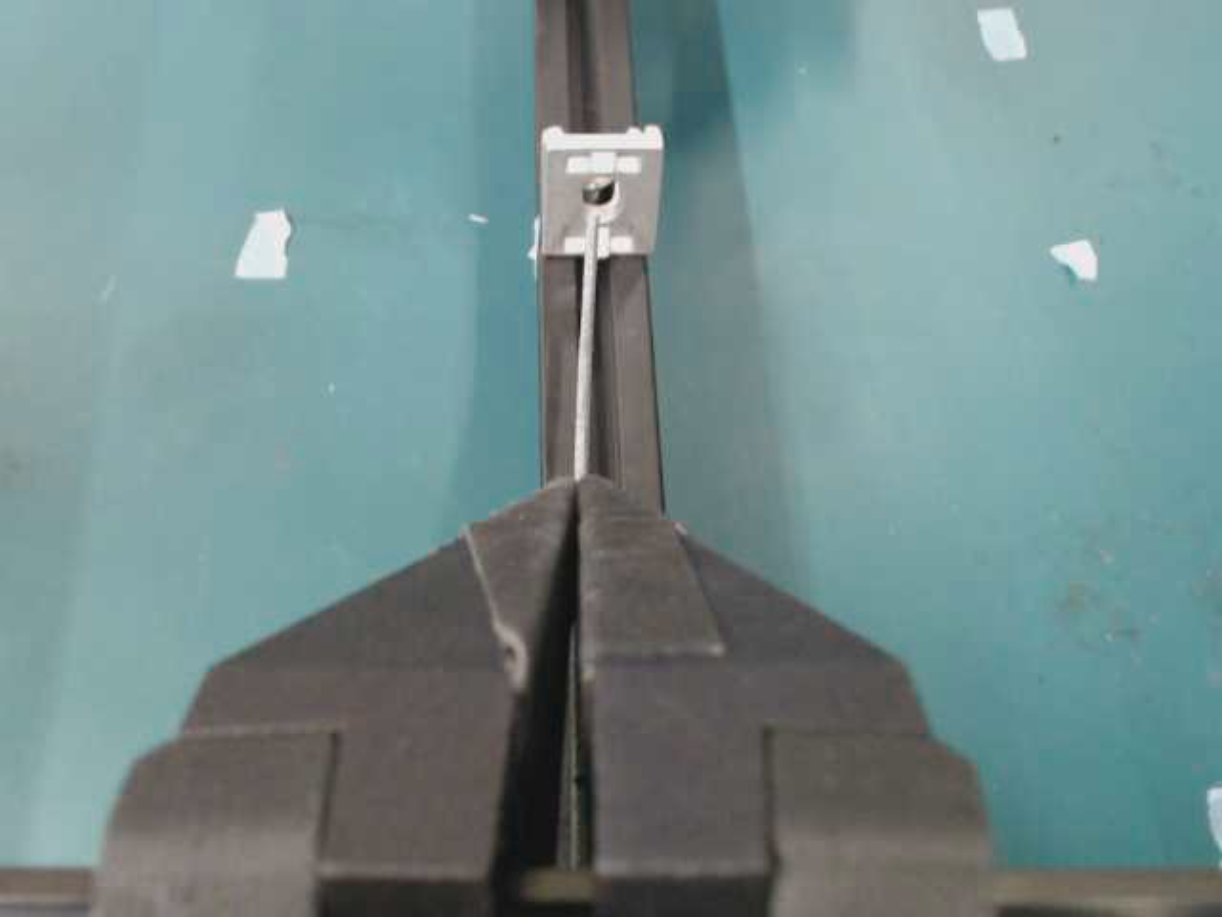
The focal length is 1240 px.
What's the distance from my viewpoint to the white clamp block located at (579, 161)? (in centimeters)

It's roughly 20.2 cm from the lens.

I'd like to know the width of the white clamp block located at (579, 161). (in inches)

The white clamp block located at (579, 161): about 0.8 in.

